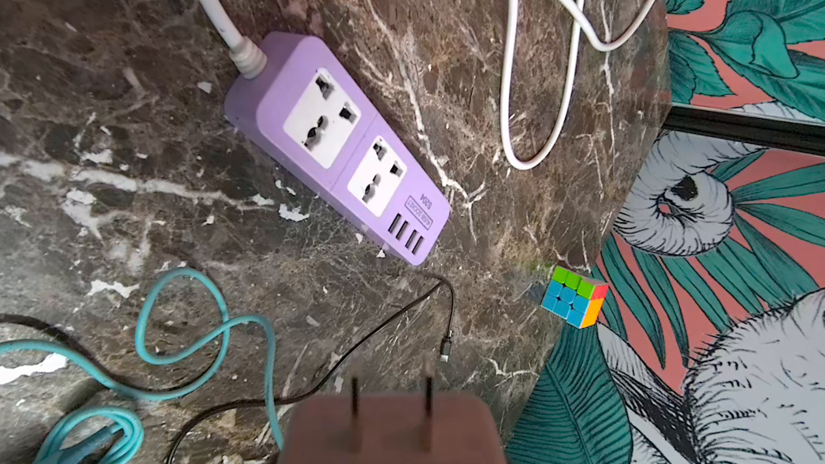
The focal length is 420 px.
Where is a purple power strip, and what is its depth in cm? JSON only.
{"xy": [303, 109], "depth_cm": 19.3}
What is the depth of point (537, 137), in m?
0.42
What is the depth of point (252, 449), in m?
0.28
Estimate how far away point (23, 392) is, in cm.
17.8
